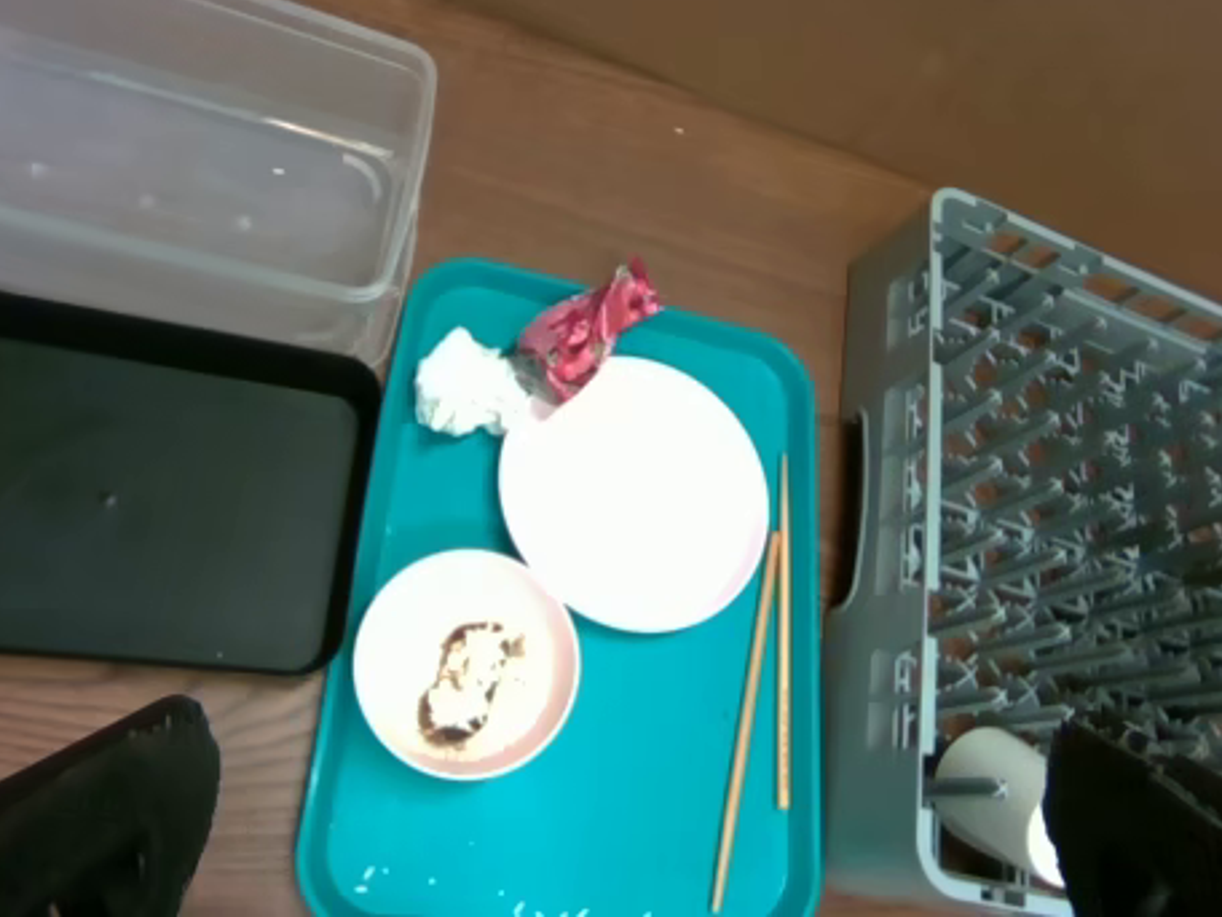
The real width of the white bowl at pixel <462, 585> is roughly 122 mm.
